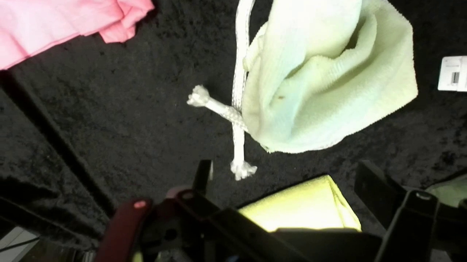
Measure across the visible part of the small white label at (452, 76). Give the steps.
Real size ≈ 3.3 cm
Edge pixels: (452, 56), (452, 90)
Apparent size = 90 − 56 = 34 px
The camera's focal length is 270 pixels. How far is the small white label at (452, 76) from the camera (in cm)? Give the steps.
Depth = focal length × real size ÷ apparent size = 270 × 3.3 ÷ 34 = 26.2 cm
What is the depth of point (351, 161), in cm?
31.6
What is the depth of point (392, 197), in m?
0.125
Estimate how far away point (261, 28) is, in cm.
24.7
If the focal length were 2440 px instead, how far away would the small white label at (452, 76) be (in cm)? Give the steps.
Depth = focal length × real size ÷ apparent size = 2440 × 3.3 ÷ 34 = 236.8 cm
